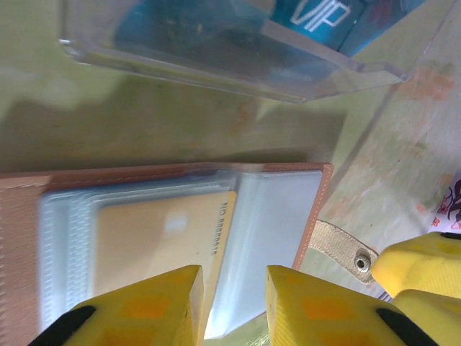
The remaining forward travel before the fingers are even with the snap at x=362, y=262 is 5.2 centimetres.
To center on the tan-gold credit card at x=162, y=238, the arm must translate left.
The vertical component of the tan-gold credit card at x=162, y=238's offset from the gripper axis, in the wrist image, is 0.4 centimetres up.
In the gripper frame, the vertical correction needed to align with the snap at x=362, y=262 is 5.4 centimetres down.
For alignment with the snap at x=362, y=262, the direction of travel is right.
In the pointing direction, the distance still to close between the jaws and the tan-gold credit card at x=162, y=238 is 0.7 centimetres.
